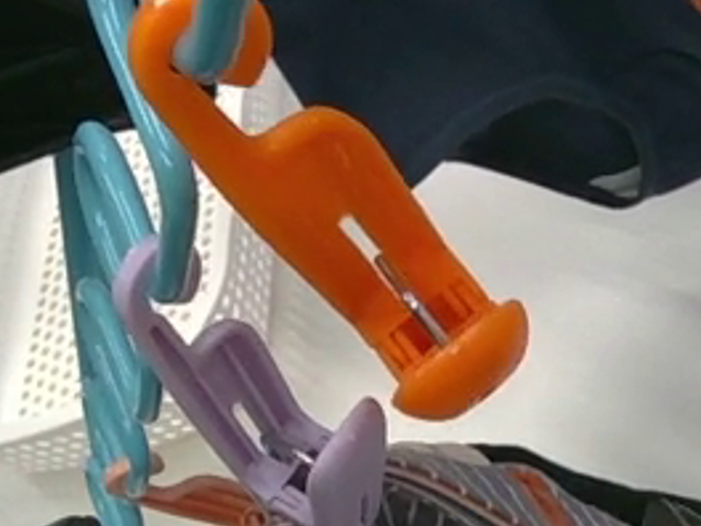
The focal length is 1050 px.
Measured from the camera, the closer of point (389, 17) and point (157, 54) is point (157, 54).
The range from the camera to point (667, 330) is 49.2 cm.
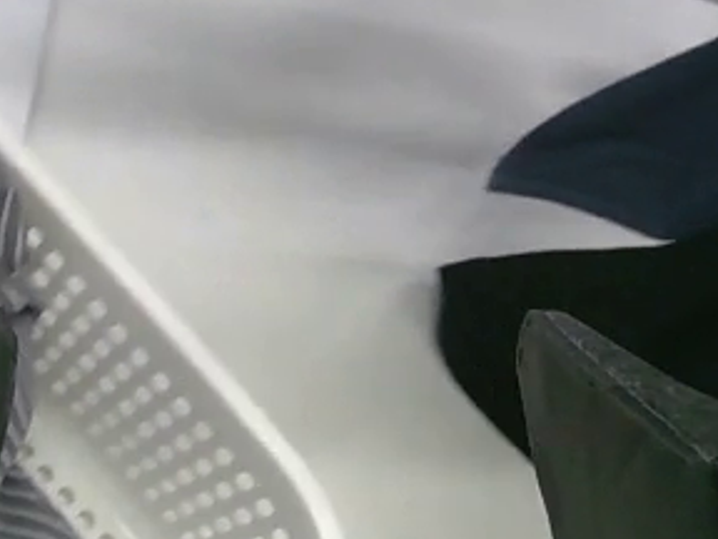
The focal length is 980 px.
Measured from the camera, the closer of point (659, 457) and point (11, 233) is point (659, 457).
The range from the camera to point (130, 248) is 44.0 cm.
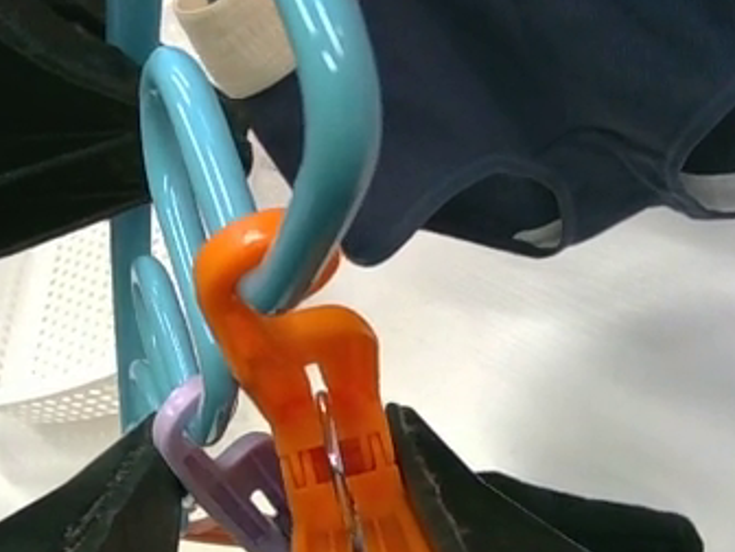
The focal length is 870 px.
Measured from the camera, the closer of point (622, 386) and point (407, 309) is point (622, 386).
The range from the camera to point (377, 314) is 55.9 cm.
